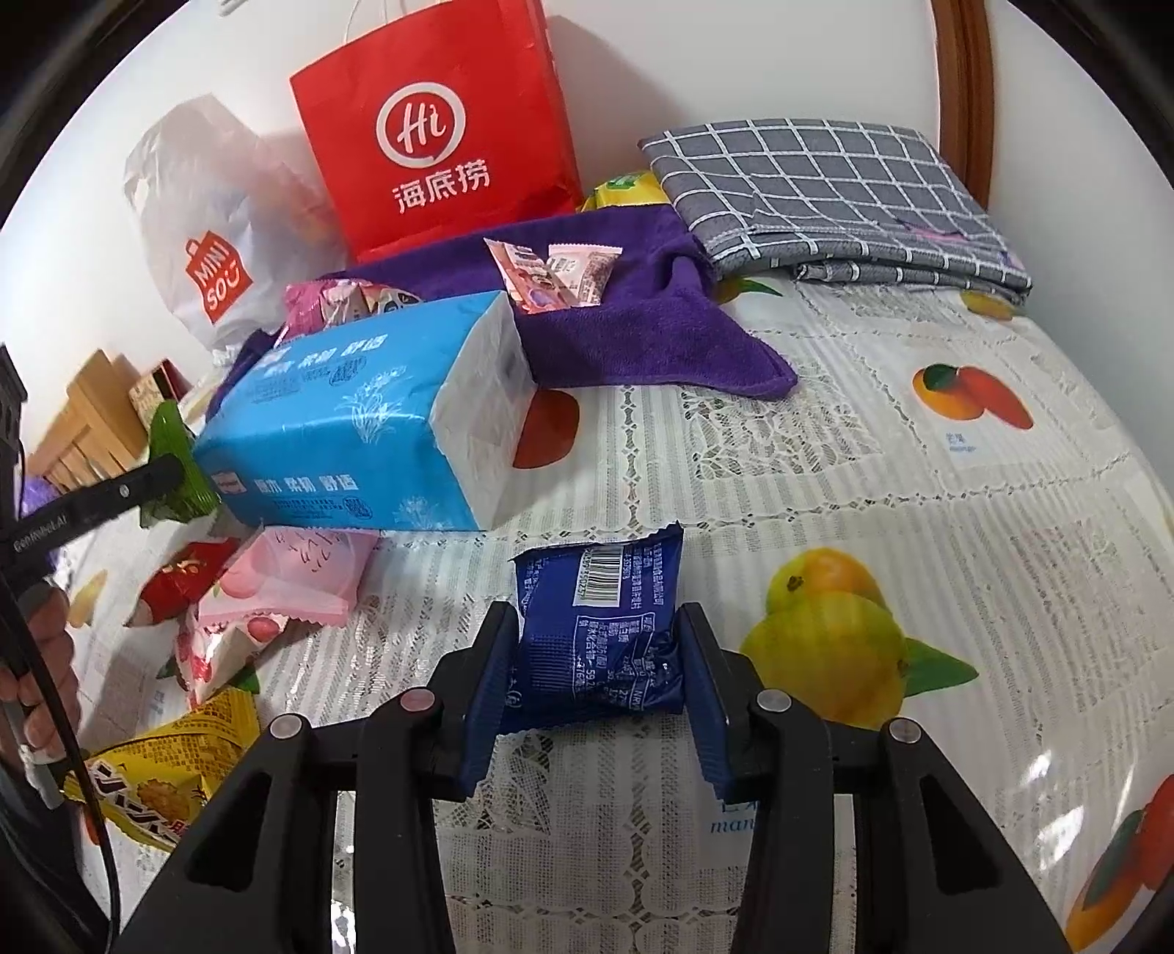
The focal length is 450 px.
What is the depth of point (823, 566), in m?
0.13
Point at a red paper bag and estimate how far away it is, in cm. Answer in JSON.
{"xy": [458, 166], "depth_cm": 30.0}
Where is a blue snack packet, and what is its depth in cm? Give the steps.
Position in the image: (596, 650)
Opposite edges: (523, 628), (671, 628)
Apparent size = 671 - 523 = 148 px
True size: about 3.7 cm
Distance = focal length * true size / apparent size = 450 * 3.7 / 148 = 11.2 cm
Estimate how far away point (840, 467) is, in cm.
15.5
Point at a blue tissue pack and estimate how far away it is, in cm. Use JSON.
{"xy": [381, 422], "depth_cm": 12.9}
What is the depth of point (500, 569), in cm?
15.1
